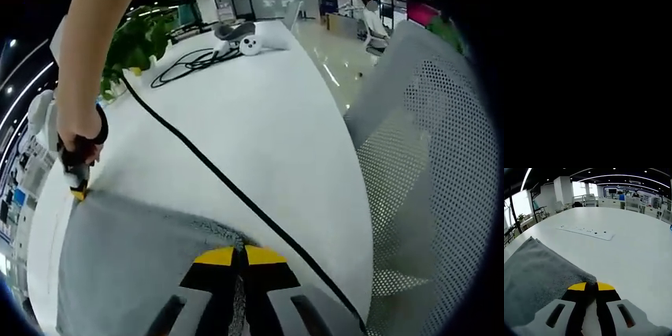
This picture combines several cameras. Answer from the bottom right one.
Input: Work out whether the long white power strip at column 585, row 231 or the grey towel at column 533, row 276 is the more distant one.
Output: the long white power strip
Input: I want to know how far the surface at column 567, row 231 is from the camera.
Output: 12 in
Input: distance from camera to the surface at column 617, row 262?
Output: 6 in
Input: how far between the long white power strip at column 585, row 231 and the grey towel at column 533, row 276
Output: 9 in
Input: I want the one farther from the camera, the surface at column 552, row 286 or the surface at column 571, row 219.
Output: the surface at column 571, row 219
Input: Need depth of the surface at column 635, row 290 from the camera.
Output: 4 in
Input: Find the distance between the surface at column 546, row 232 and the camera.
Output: 14 in
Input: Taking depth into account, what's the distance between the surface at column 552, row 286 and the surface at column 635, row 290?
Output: 6 in
